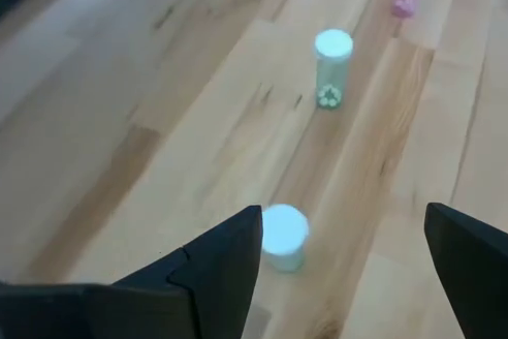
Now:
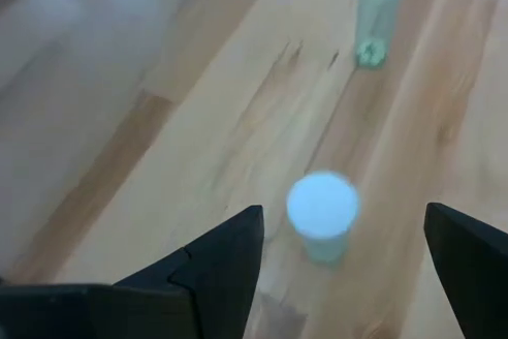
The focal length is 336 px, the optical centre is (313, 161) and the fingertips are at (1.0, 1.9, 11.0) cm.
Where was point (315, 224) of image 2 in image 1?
[277, 242]
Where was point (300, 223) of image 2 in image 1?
[266, 241]
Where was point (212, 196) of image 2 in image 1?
[197, 215]
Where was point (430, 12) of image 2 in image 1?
[380, 61]
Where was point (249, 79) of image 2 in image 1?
[227, 115]
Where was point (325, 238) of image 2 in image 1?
[285, 253]
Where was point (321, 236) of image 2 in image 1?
[281, 251]
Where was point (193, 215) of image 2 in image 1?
[182, 231]
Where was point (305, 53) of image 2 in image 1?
[274, 95]
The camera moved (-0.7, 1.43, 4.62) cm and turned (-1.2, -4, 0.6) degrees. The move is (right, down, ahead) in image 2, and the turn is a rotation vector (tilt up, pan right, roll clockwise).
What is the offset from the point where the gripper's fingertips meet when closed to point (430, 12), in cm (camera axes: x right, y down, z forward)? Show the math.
In image 1: (380, 61)
Lens distortion: small
With the camera's turn undone = (380, 61) rotated by (1.2, 4, -0.6) degrees = (404, 51)
Parallax in y = 51 - 12 = 39 px
Pixels from centre = 51 - 161 = -110 px
Depth = (focal length × move down - pixels from centre × move ahead) / parallax = (336 × 1.43 - (-110) × 4.62) / 39 = (480.48 - (-508.2)) / 39 = 988.68 / 39 = 25.4 cm
Right of the camera = (x - centre x) × depth / focal length = (430 - 313) × 25.4 / 336 = 8.8 cm
Down from the camera = (y - centre y) × depth / focal length = (12 - 161) × 25.4 / 336 = -11.3 cm
From the fingertips = (right, down, depth) - fingertips = (8.8, -11.3, 25.4) - (1.0, 1.9, 11.0) = (7.8, -13.2, 14.4) cm
Between the fingers? no
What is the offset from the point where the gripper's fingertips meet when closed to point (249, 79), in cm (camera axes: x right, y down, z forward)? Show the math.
In image 1: (227, 115)
Lens distortion: small
With the camera's turn undone = (227, 115) rotated by (1.2, 4, -0.6) degrees = (251, 109)
Parallax in y = 109 - 79 = 30 px
Pixels from centre = 109 - 161 = -52 px
Depth = (focal length × move down - pixels from centre × move ahead) / parallax = (336 × 1.43 - (-52) × 4.62) / 30 = (480.48 - (-240.24)) / 30 = 720.72 / 30 = 24.0 cm
Right of the camera = (x - centre x) × depth / focal length = (249 - 313) × 24.0 / 336 = -4.6 cm
Down from the camera = (y - centre y) × depth / focal length = (79 - 161) × 24.0 / 336 = -5.9 cm
From the fingertips = (right, down, depth) - fingertips = (-4.6, -5.9, 24.0) - (1.0, 1.9, 11.0) = (-5.6, -7.8, 13.0) cm
Between the fingers? no
